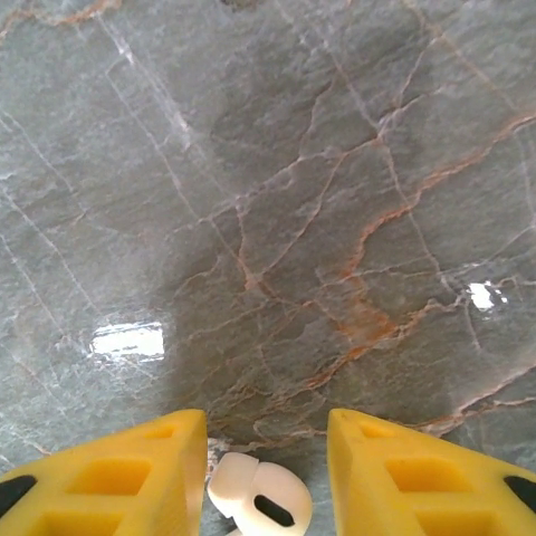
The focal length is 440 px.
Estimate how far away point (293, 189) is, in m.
0.075
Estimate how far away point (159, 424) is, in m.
0.081
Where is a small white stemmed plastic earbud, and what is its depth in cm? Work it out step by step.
Pixel: (267, 499)
Endpoints: (209, 494), (309, 494)
Size in pixels = 309 - 209 = 100 px
Physical size ~ 2.1 cm
Distance = focal length * physical size / size in pixels = 440 * 2.1 / 100 = 9.2 cm
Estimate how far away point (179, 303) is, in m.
0.086
